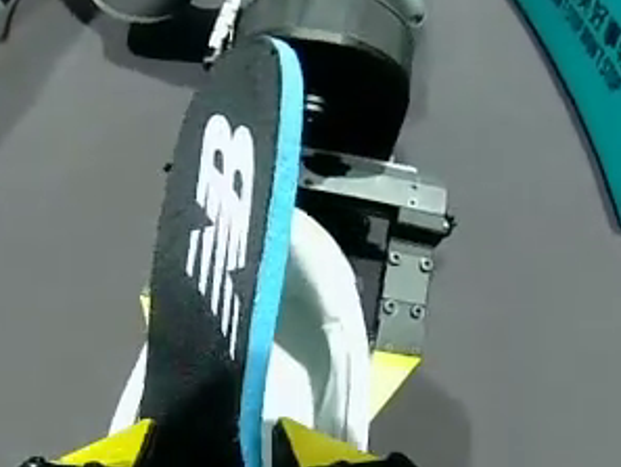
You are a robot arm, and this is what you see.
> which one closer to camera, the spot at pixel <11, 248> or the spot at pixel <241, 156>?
spot at pixel <241, 156>
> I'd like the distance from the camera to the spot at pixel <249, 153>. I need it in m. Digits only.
0.10
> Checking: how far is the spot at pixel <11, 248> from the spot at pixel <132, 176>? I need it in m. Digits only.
0.10
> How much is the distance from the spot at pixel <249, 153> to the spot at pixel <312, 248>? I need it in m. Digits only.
0.04
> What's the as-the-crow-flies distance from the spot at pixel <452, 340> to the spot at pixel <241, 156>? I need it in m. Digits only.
0.17
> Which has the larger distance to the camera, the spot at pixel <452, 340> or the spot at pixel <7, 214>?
spot at pixel <7, 214>
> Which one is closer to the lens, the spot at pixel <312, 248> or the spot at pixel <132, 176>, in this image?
spot at pixel <312, 248>
